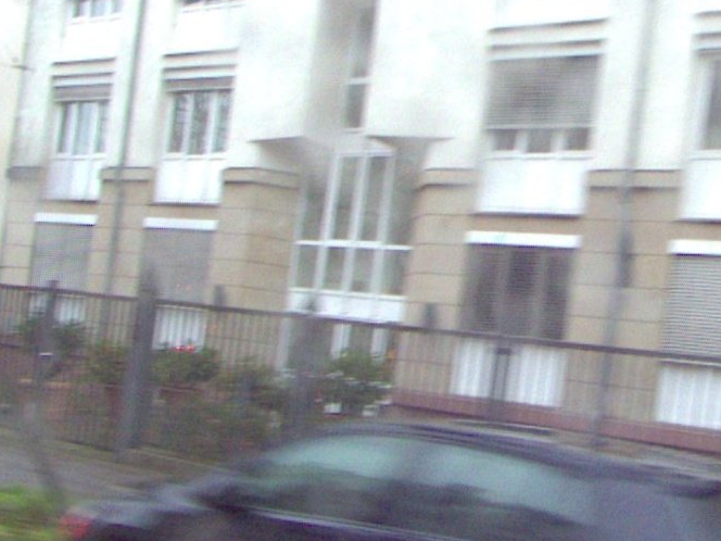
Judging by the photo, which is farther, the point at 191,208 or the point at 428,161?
the point at 191,208

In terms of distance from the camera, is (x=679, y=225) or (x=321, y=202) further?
(x=321, y=202)

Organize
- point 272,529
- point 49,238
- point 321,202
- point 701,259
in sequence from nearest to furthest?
point 272,529 → point 701,259 → point 321,202 → point 49,238

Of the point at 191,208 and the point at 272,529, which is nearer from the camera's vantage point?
the point at 272,529

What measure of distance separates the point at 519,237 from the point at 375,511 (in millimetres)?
12939

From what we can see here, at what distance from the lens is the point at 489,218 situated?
17.8 metres

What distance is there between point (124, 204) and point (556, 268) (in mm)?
9345

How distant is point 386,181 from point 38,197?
341 inches

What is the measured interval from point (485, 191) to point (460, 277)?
1.44m

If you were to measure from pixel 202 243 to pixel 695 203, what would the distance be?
10.5 metres

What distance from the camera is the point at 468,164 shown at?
59.5 ft

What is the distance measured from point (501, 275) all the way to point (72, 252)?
11386 millimetres

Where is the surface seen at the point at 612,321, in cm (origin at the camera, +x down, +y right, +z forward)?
(69, 379, 1576)

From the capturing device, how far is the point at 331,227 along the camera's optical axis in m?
20.9

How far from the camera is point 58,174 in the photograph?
1027 inches

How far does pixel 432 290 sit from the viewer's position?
18278mm

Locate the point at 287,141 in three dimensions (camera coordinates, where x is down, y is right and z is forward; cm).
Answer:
(-224, -124, 2075)

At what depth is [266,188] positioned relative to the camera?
2145 centimetres

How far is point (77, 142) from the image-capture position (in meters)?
25.9

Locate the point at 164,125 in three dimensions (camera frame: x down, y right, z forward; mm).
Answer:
(-2794, -3886, 23772)

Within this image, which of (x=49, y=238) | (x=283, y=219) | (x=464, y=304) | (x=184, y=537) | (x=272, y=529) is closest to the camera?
(x=272, y=529)

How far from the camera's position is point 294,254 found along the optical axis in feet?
70.0

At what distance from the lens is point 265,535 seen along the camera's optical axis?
479 centimetres
